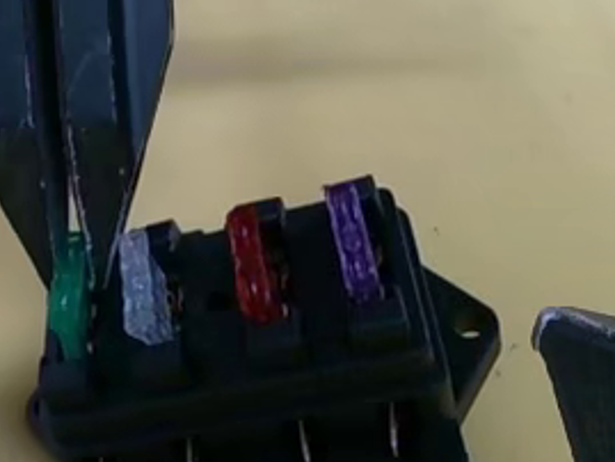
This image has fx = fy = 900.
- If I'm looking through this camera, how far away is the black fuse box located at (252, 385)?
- 132 mm
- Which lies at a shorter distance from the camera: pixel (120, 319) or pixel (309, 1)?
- Pixel (120, 319)
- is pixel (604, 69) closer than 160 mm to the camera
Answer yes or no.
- No
